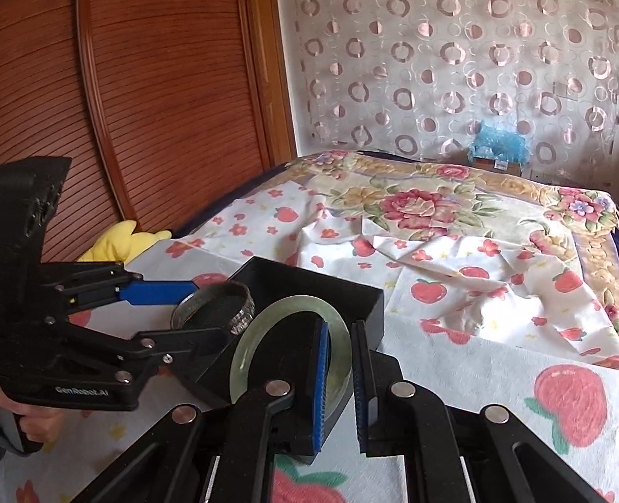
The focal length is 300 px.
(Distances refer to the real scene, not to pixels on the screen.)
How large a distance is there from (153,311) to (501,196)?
43.89 inches

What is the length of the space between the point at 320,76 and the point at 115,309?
2.08 metres

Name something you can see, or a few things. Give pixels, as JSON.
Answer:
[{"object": "pale green bangle", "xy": [287, 317]}]

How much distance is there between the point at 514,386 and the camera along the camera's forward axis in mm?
176

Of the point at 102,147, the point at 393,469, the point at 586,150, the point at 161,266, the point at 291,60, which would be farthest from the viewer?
the point at 291,60

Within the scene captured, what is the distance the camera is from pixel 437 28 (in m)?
1.32

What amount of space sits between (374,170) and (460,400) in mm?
1175

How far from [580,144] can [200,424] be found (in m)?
2.06

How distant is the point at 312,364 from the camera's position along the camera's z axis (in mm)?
90

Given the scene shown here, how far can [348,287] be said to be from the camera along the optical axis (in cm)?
22.5

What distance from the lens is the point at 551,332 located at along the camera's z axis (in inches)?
15.21

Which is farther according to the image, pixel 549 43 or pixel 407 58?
pixel 407 58

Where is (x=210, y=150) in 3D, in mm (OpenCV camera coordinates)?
(-390, -388, 1081)

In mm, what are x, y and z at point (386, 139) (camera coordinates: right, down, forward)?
(519, -776, 1935)

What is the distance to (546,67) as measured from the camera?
1.08m

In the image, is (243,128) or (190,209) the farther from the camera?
(243,128)

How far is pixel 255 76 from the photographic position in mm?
1139

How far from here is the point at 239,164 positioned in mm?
1228
